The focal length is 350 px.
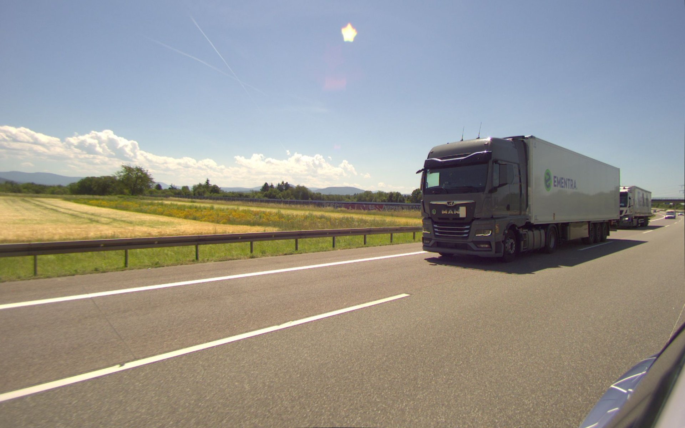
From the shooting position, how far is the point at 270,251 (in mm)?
13998

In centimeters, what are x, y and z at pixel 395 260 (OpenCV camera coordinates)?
(172, 148, 1066)

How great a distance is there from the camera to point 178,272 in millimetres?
8887

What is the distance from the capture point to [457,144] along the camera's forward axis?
11381mm

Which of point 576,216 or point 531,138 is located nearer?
point 531,138

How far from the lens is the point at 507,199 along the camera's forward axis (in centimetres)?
1053

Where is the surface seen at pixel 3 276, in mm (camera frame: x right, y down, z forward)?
(-8051, 1545, 8533)

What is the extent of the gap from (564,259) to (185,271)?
36.3ft

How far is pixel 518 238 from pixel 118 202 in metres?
74.7

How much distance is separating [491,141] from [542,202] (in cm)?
338

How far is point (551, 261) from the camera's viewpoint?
10.4m

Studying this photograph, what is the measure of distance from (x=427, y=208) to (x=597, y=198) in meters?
10.5

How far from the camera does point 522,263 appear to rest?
10055 mm

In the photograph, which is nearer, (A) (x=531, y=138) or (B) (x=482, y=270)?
(B) (x=482, y=270)

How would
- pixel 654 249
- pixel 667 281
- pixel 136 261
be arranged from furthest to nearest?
1. pixel 654 249
2. pixel 136 261
3. pixel 667 281

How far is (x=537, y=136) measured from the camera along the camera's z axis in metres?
11.9

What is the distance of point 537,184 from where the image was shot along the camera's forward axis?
11.9m

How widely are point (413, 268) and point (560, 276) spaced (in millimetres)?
3344

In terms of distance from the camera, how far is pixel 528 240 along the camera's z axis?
11812mm

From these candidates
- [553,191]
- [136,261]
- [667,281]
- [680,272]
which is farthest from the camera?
[553,191]

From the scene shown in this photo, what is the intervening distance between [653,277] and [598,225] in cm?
1143

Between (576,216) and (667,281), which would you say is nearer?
(667,281)

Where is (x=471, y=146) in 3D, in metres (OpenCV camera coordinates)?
(4.12, -1.89, 10.94)
